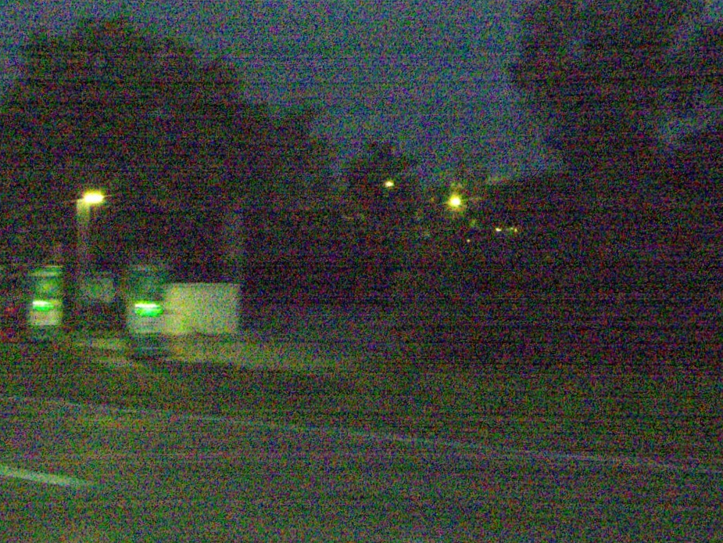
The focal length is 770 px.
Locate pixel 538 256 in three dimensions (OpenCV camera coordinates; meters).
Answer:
(3.02, -0.24, 13.64)

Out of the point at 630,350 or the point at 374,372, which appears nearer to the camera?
the point at 630,350

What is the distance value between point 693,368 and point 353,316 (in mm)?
26450

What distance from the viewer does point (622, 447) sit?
322 inches

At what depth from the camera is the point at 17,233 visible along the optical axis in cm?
3135

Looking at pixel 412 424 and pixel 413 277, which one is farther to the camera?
pixel 413 277

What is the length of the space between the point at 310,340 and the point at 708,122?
15.9 meters

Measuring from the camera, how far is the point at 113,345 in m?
20.9

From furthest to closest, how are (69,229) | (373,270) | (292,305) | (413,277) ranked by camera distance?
(292,305) → (373,270) → (69,229) → (413,277)

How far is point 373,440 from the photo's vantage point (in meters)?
8.48

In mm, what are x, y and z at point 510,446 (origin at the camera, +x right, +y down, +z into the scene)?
(1587, 1805, 8366)

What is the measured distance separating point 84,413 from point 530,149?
958 inches

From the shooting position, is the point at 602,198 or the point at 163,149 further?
the point at 163,149

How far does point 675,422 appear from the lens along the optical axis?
381 inches

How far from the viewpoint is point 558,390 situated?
10.6 meters

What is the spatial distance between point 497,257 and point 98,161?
786 inches

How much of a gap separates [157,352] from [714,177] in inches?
761

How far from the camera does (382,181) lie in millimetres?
48989

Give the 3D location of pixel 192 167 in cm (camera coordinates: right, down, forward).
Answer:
(-660, -390, 2945)

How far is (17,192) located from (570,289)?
2678cm

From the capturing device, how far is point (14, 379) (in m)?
13.4

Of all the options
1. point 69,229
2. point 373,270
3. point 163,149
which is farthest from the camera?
point 373,270

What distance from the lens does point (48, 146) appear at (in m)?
35.2
